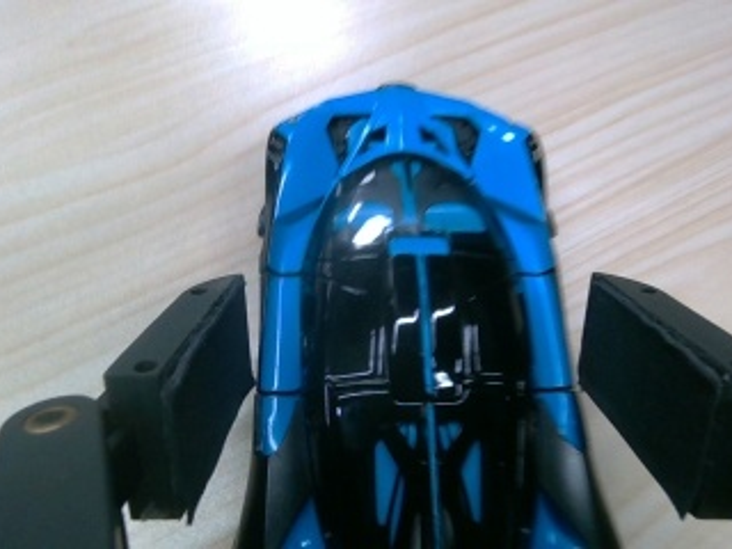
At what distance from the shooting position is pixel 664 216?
14.3 cm

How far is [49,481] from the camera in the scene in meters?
0.05

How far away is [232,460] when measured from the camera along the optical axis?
111 mm

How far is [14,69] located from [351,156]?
0.442 feet

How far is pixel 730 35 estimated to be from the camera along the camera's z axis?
175 millimetres

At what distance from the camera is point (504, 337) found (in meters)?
0.08

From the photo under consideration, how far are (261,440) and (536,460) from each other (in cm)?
4.3

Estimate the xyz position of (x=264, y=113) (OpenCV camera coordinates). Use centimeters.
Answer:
(-3.2, -5.0, 15.5)

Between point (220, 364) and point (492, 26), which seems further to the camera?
point (492, 26)

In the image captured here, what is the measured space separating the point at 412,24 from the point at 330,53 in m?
0.03

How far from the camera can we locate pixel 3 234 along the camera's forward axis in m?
0.14

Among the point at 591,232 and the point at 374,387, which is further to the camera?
the point at 591,232

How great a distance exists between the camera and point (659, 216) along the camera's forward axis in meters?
0.14

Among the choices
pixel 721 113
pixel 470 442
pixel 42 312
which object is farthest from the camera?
pixel 721 113

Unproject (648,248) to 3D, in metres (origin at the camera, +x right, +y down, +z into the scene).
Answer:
(0.079, -0.007, 0.138)

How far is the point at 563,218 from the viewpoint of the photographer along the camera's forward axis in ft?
0.46

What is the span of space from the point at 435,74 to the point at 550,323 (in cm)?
11.0

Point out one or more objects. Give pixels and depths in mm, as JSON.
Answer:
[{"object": "blue toy car", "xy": [412, 284], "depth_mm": 86}]
